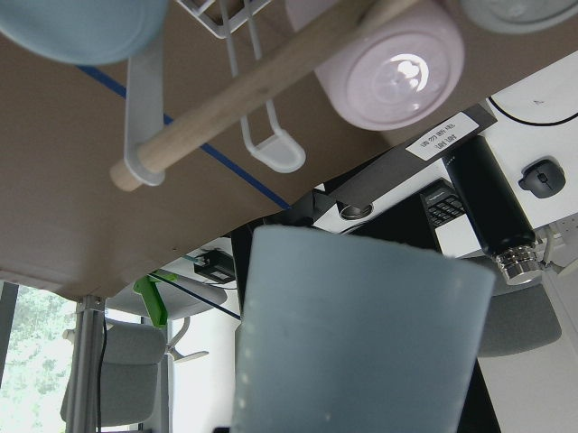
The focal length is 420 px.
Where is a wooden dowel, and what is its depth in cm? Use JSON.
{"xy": [352, 18], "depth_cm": 12.9}
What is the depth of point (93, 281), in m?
0.633
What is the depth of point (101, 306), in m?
0.672
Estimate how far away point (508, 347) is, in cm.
175.8
